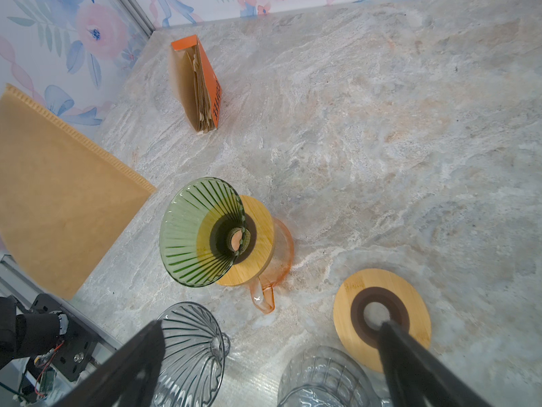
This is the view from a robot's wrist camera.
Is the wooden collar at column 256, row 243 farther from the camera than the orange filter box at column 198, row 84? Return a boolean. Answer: false
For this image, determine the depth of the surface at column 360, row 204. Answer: The range from the camera to the surface at column 360, row 204 is 33.2 cm.
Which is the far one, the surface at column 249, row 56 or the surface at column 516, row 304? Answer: Depth comparison of the surface at column 249, row 56 and the surface at column 516, row 304: the farther is the surface at column 249, row 56.
